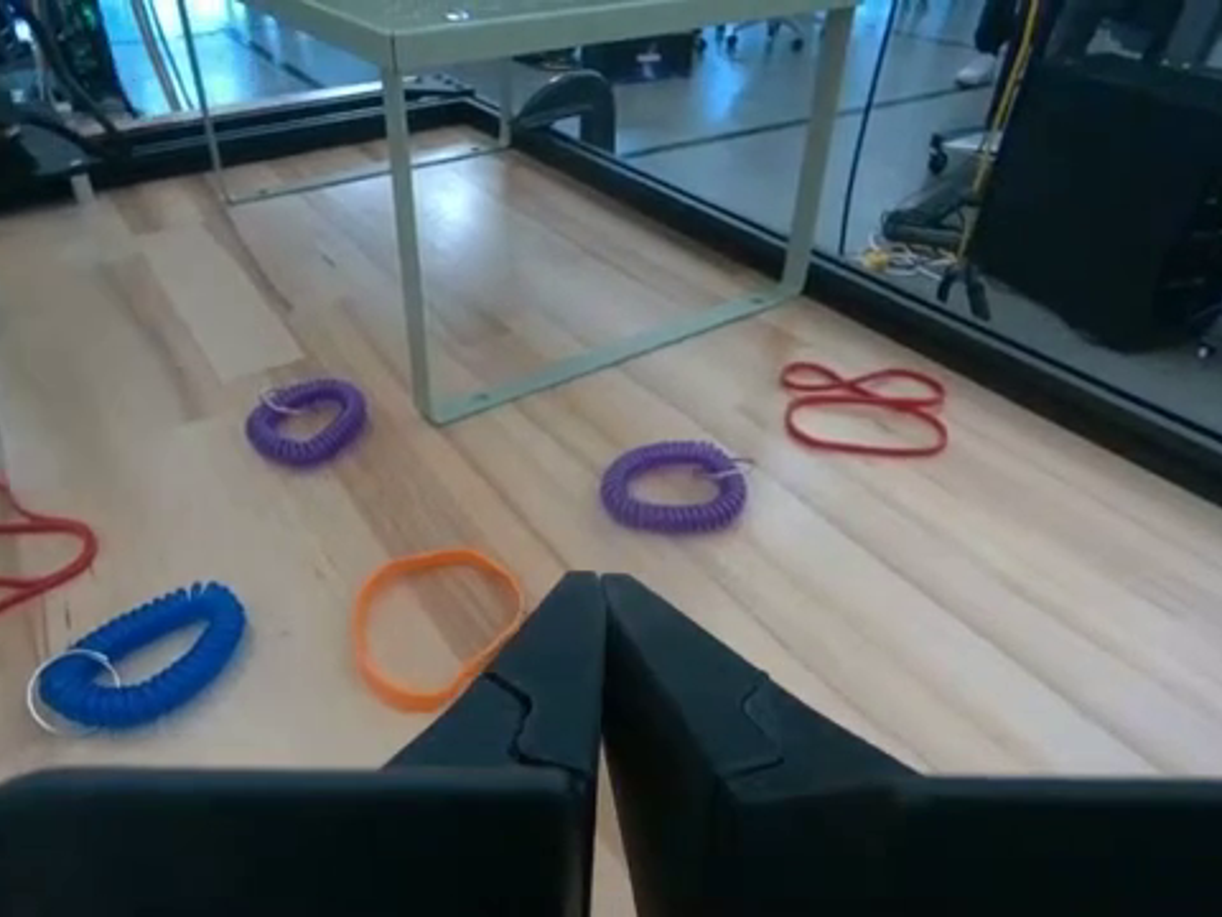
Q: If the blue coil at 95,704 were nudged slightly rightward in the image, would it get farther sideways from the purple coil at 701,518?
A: no
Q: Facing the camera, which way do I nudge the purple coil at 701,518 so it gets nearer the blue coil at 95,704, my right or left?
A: right
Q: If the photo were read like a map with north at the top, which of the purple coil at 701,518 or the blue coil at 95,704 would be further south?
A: the blue coil
